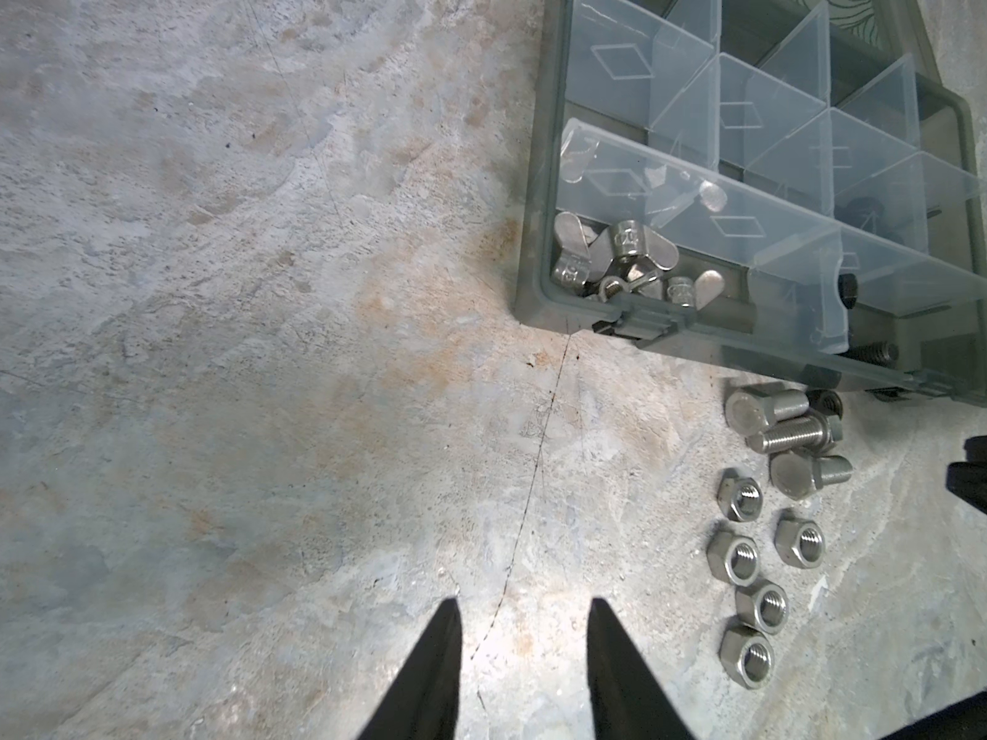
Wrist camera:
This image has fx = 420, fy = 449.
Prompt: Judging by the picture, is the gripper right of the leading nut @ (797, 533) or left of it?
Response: left

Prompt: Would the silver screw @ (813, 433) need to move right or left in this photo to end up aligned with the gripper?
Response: left

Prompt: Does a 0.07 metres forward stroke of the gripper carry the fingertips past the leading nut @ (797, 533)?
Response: no

